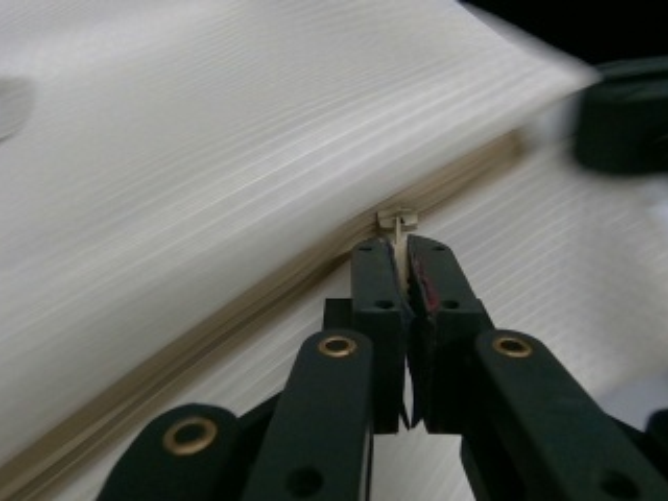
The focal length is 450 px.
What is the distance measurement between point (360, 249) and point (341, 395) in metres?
0.055

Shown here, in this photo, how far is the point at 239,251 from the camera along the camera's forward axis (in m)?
0.130

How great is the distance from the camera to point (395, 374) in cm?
8.0

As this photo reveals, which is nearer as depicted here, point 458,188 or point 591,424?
point 591,424

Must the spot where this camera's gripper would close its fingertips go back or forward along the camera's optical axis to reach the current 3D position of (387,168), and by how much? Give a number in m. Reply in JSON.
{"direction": "forward", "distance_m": 0.033}

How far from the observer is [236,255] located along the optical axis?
12.9 centimetres

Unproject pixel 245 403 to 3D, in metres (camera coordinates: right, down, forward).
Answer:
(-0.022, 0.039, 0.115)

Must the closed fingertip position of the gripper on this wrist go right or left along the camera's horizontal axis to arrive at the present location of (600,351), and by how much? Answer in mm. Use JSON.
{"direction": "right", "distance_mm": 72}

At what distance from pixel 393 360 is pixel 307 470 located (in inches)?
1.30

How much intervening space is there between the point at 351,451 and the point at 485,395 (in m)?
0.025

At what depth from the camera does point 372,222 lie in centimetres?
14.7

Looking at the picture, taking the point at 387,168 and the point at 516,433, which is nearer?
the point at 516,433

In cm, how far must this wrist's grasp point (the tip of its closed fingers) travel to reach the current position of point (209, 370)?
5.6

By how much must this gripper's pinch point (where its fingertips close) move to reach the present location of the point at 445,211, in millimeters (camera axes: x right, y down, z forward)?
(24, -20, 45)

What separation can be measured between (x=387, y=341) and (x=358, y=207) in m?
0.070

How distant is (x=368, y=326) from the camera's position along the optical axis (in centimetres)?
8.0

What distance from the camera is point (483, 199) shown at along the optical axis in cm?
15.8

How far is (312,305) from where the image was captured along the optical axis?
0.137 meters

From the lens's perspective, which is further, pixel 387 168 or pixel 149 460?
pixel 387 168

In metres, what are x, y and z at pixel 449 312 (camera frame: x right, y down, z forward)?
(0.020, 0.011, 0.077)

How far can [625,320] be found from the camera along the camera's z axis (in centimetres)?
14.3

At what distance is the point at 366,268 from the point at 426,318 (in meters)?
0.020

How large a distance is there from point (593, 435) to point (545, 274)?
0.104 meters

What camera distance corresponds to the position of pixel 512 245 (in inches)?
5.90

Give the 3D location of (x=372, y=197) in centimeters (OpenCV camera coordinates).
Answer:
(1.3, -1.7, 14.5)
